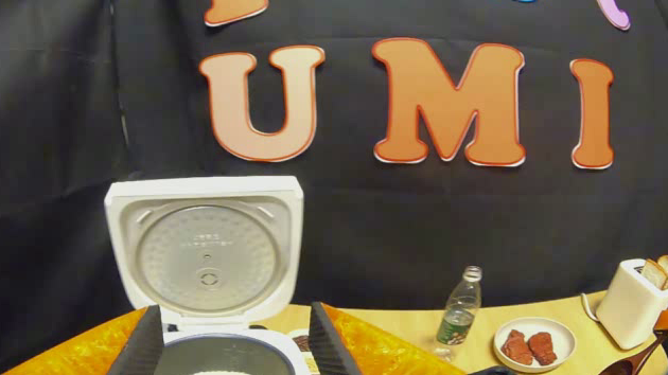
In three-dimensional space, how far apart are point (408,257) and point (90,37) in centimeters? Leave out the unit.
110.1
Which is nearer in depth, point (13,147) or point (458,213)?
point (13,147)
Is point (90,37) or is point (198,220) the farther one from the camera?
point (90,37)
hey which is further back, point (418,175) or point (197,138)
point (197,138)
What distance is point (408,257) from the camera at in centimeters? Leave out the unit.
81.1
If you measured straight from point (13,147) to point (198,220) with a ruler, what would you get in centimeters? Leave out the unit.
50.2
